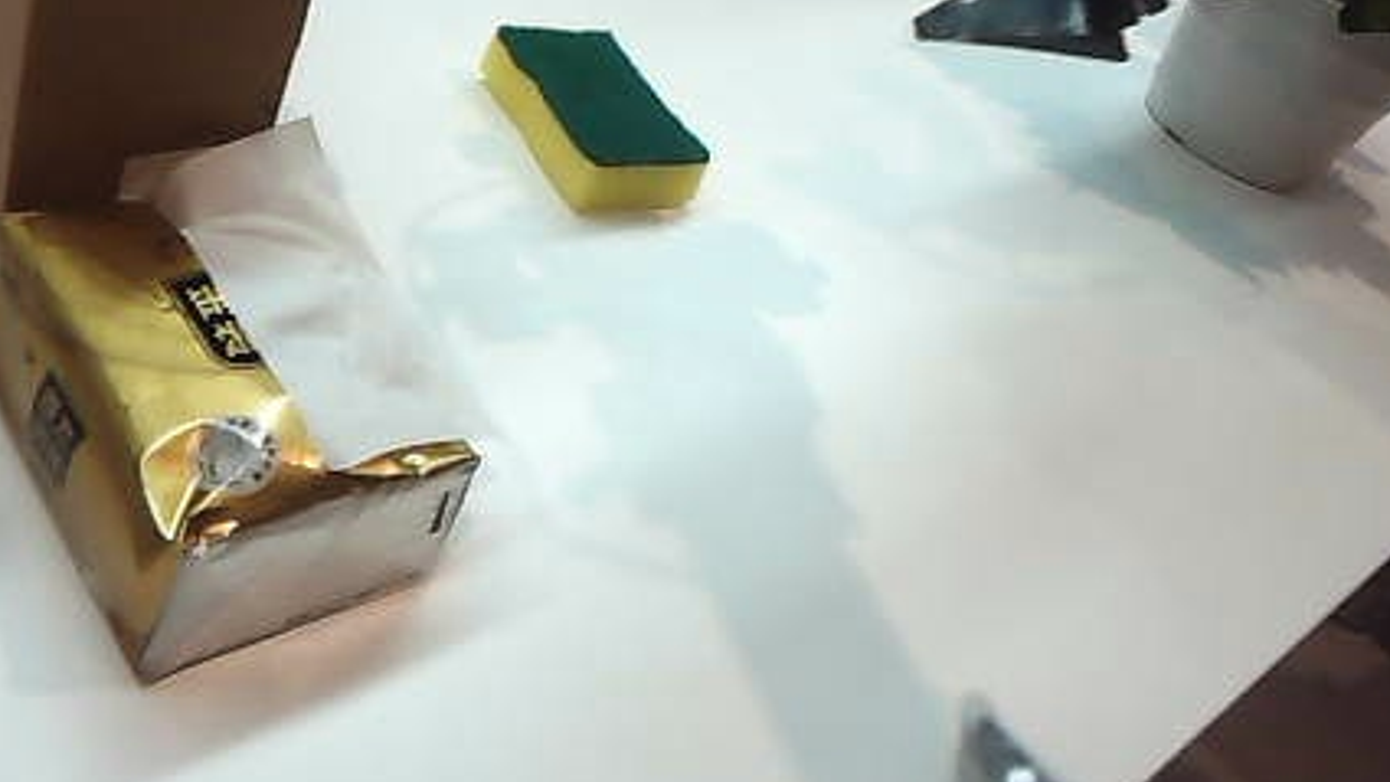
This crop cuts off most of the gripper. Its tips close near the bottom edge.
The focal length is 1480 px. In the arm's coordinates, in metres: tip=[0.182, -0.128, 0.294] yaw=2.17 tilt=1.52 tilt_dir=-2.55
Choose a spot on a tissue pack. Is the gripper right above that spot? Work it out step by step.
Tissue pack: at (210, 531)
Spot straight below the gripper: below the image
Gap right in the image ≈ -0.026 m
Gap up in the image ≈ 0.220 m
Image right, in the arm's axes = (cos(yaw), sin(yaw)) = (cos(2.17), sin(2.17)) = (-0.564, 0.826)
Image up, in the arm's axes = (-sin(yaw), cos(yaw)) = (-0.826, -0.564)
Move = gap right * image right + gap up * image up = -0.026 * (-0.564, 0.826) + 0.220 * (-0.826, -0.564) = (-0.167, -0.146) m
Goal = tip + move = (0.182, -0.128) + (-0.167, -0.146) = (0.015, -0.274) m
Distance to move = sqrt((-0.167)^2 + (-0.146)^2) = 0.222 m
Lined up (within 0.02 m)? 0.222 >= 0.02, so no
